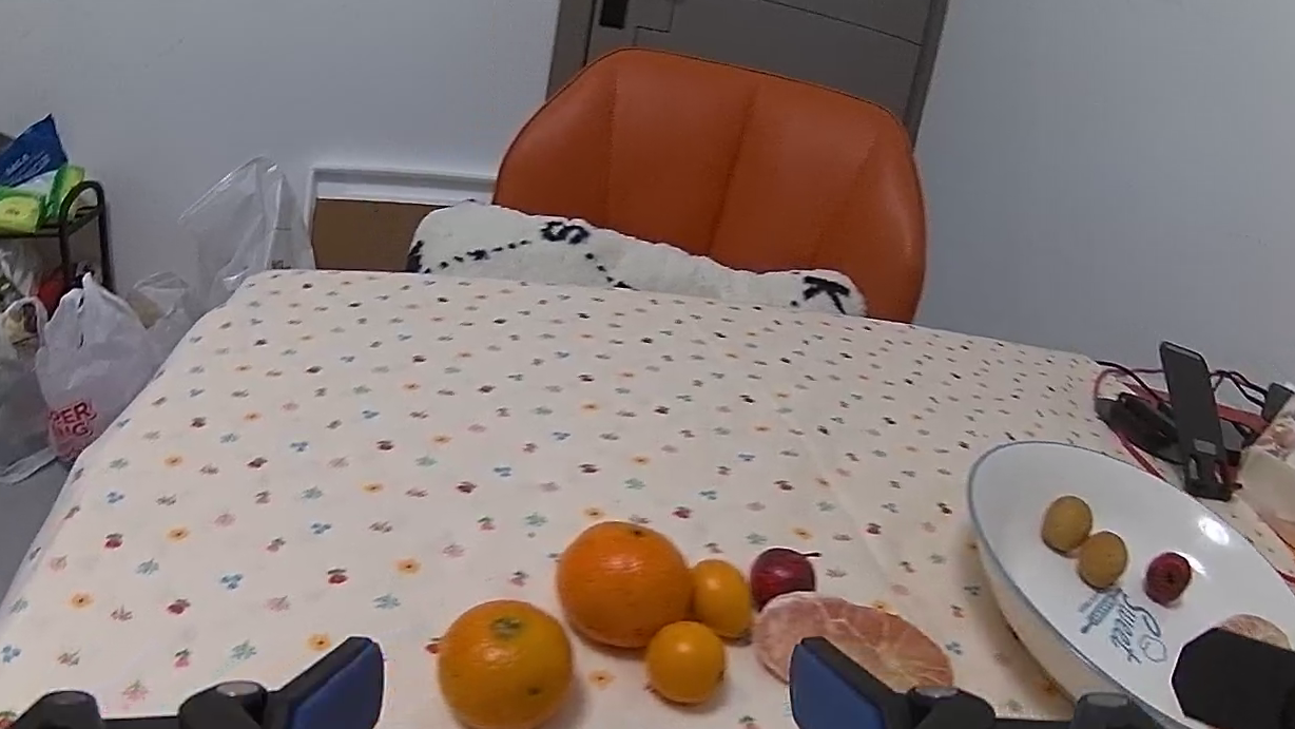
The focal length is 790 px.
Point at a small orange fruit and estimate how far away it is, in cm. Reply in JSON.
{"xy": [689, 655], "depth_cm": 22.9}
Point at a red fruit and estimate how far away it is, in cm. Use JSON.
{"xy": [783, 570], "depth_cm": 27.4}
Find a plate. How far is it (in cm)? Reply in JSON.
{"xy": [1010, 475], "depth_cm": 33.5}
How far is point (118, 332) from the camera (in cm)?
122.4
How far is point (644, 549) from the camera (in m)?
0.247
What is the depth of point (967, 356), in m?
0.555
